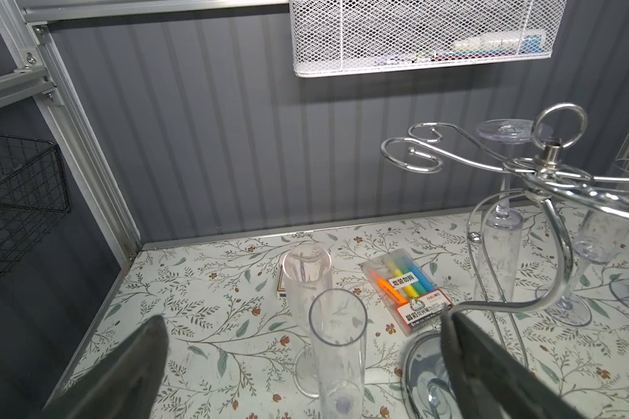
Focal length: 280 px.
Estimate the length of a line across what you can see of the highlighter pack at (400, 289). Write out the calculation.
Physical size: about 9.3 cm
Edge pixels: (383, 301), (424, 273)
Size in pixels = sqrt((424 - 383)^2 + (301 - 273)^2) = 50 px
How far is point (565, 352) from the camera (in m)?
0.41
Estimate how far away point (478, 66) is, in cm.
55.2
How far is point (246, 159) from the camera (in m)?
0.61
